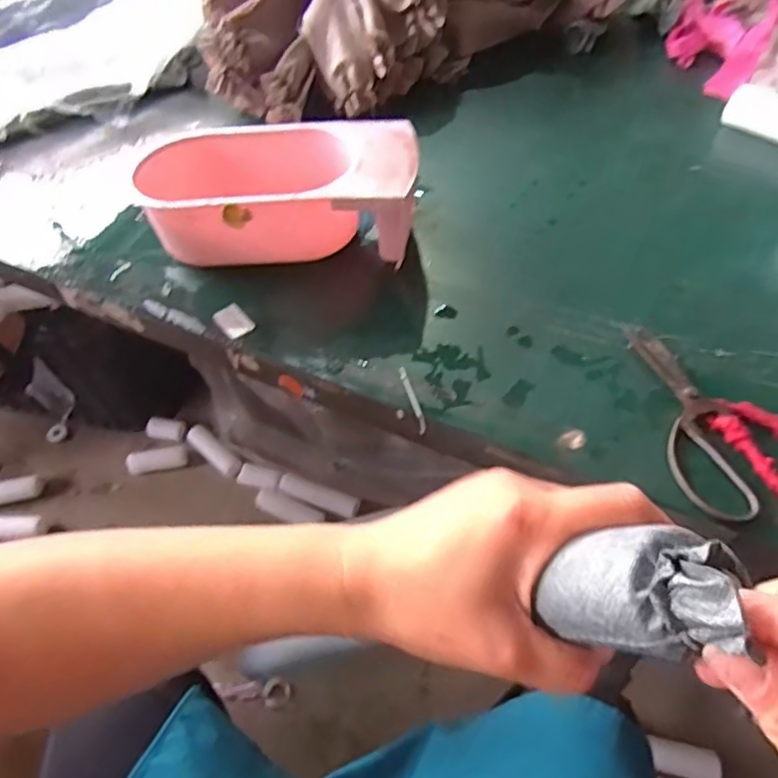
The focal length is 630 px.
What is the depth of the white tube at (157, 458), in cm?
142.4
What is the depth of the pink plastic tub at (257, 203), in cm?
67.9
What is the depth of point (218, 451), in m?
1.35
